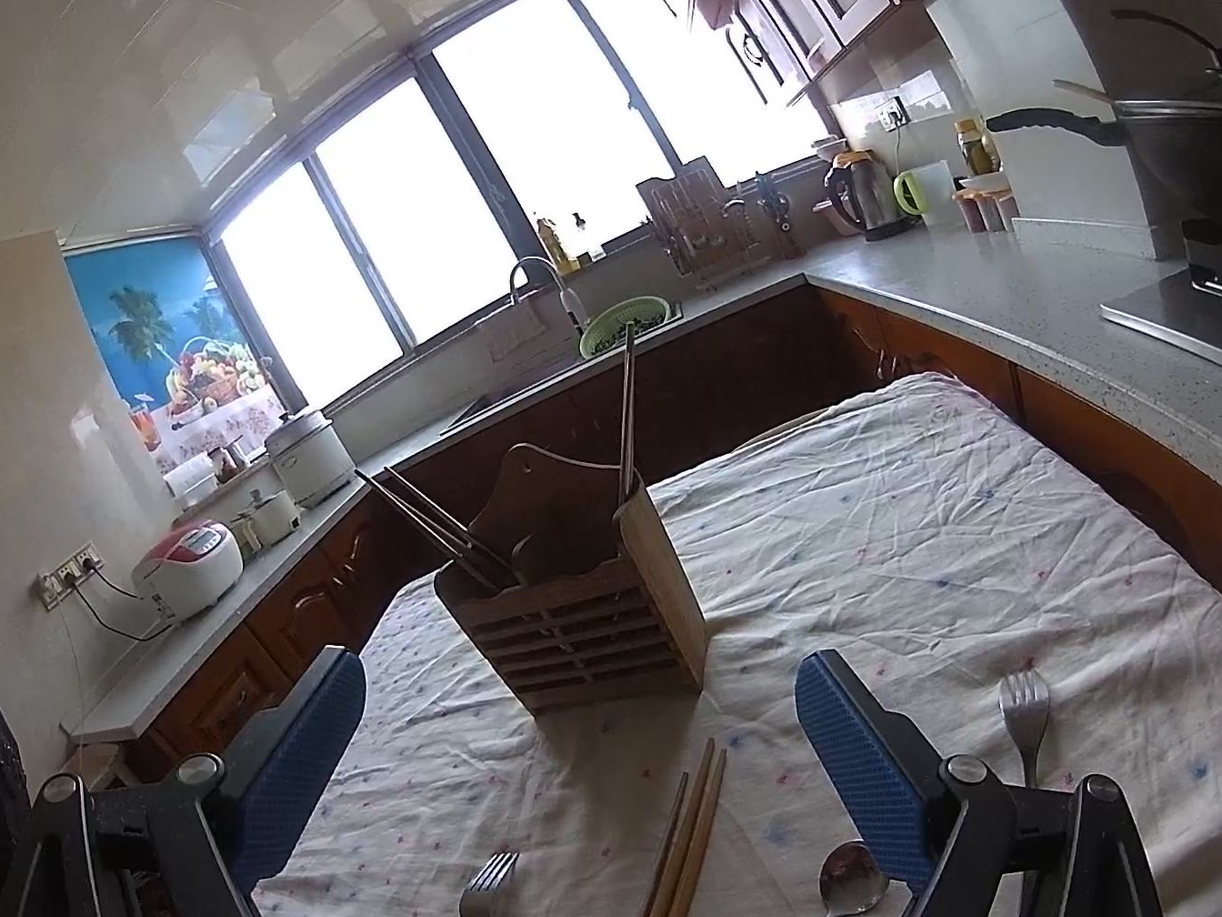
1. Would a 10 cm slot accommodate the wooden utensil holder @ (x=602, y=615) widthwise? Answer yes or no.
No
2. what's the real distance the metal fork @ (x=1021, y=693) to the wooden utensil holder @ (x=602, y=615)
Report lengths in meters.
0.257 m
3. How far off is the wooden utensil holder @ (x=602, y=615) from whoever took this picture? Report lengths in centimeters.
35.0 cm
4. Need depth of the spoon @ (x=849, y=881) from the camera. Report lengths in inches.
7.0 in
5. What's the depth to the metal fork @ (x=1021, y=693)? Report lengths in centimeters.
20.5 cm
